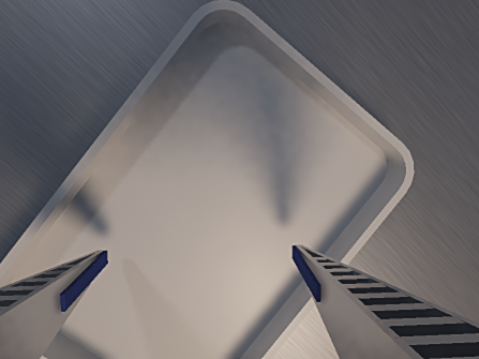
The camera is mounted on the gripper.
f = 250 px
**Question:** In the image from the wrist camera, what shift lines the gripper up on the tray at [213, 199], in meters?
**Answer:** Right by 0.01 m, then up by 0.02 m.

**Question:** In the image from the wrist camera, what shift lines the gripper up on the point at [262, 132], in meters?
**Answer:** Right by 0.03 m, then up by 0.05 m.

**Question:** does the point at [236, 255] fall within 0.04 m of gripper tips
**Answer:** Yes.

